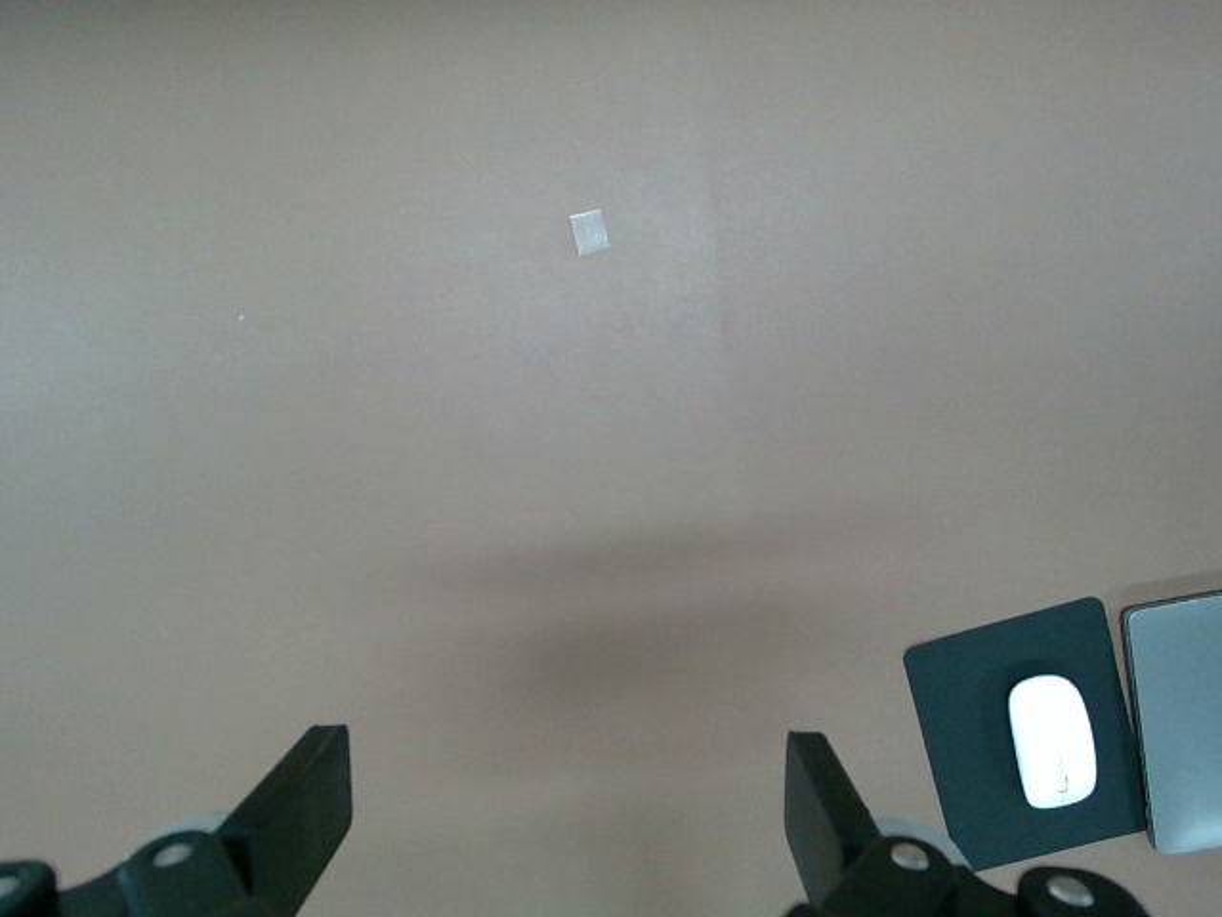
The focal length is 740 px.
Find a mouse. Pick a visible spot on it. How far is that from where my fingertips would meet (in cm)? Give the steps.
Where the fingertips would meet: pixel (570, 746), depth ≈ 16.4 cm
Mouse: pixel (1051, 721), depth ≈ 57.4 cm
Ahead = object depth − fingertip depth = 57.4 − 16.4 = 41.0 cm
Right of the fingertips ≈ 35.0 cm
Down from the fingertips ≈ 13.7 cm
Straight-line distance = √(ahead² + right² + down²) = √(41.0² + 35.0² + 13.7²) = 55.6 cm
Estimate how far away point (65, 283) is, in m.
0.574
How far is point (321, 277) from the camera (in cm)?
56.8
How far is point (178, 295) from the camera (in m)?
0.573
